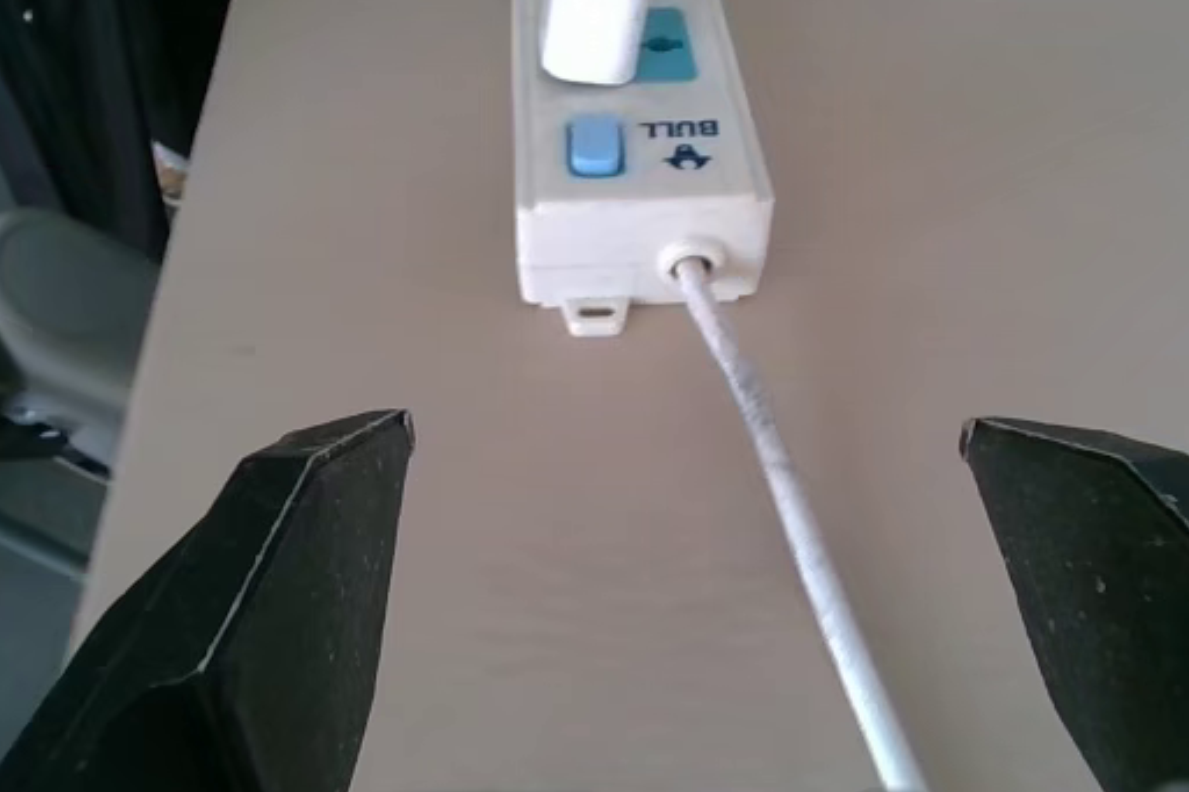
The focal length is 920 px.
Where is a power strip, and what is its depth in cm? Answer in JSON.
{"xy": [639, 177], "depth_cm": 20.9}
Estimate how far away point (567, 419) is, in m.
0.216
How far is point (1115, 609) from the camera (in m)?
0.076
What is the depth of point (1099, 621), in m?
0.078
